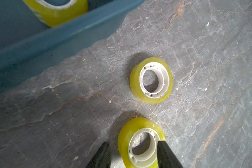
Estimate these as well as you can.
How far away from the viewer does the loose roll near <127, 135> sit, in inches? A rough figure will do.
4

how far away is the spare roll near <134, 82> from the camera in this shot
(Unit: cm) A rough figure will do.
12

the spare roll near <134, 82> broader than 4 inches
no

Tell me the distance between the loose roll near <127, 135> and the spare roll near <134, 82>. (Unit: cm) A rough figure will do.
5

